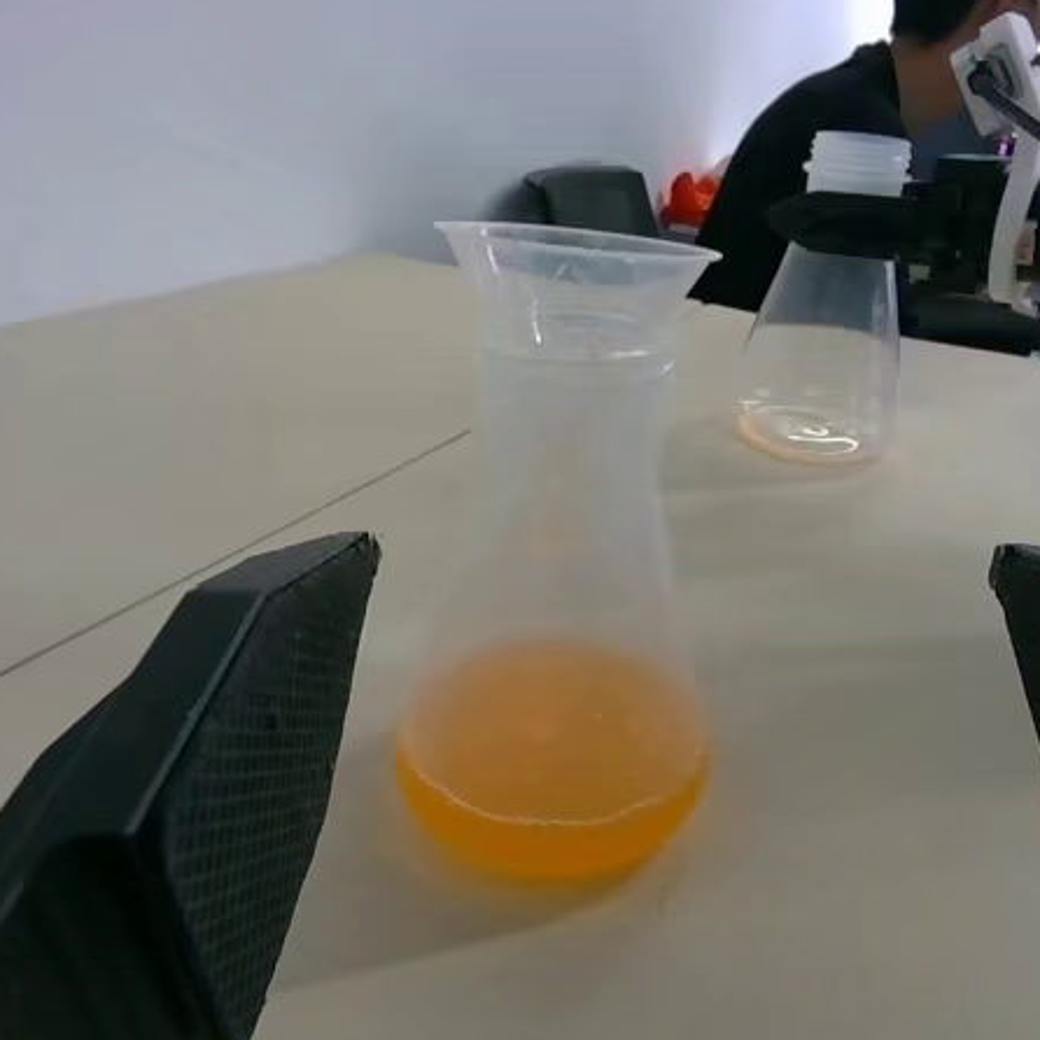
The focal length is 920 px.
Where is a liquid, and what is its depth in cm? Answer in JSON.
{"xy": [544, 798], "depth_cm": 22.2}
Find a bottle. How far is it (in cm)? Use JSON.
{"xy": [831, 409], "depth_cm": 47.4}
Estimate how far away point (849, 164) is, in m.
0.392
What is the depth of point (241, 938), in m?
0.067
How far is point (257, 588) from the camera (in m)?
0.075
